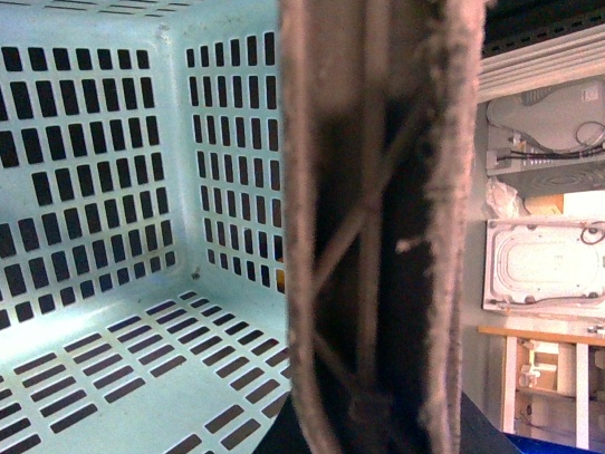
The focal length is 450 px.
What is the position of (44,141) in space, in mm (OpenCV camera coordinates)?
(-158, -53, 278)

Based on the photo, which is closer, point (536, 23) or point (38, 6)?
point (38, 6)

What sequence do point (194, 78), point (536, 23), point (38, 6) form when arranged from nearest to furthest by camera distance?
point (38, 6)
point (194, 78)
point (536, 23)

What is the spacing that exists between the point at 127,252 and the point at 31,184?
0.262 feet

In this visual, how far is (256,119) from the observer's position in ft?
0.947

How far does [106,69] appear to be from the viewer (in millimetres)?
293

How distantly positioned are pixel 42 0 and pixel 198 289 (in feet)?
0.724

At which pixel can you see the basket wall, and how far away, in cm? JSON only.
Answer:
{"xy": [74, 183], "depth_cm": 29.6}

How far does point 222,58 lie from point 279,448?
0.272 meters

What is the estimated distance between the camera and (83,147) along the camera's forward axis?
29.4 centimetres

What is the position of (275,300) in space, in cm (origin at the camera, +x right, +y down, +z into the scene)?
(-2.0, 5.3, 32.4)

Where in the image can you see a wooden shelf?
(582,390)

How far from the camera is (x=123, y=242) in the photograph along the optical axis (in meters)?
0.329

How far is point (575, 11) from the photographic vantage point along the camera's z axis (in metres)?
0.666

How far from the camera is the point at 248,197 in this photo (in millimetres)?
316

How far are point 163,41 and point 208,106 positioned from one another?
53mm

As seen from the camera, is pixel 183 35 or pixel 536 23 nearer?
pixel 183 35

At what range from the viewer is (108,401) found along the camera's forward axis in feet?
0.867

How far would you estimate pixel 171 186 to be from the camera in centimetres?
34.5
